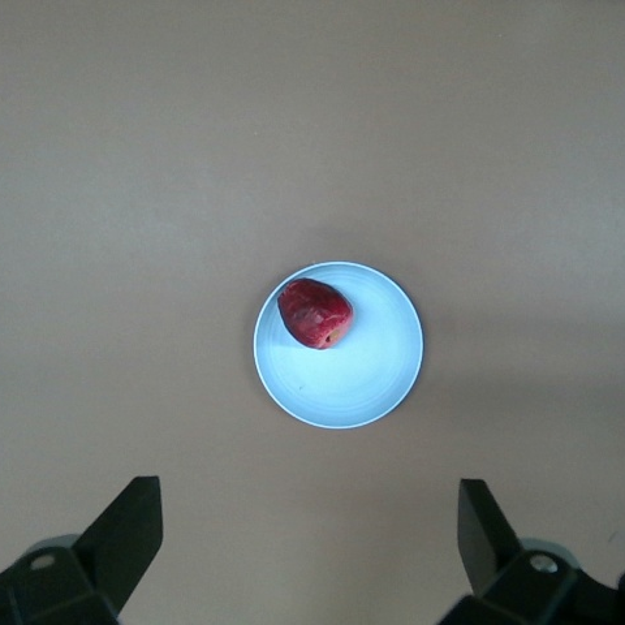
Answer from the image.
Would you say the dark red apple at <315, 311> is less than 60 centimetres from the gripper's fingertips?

Yep

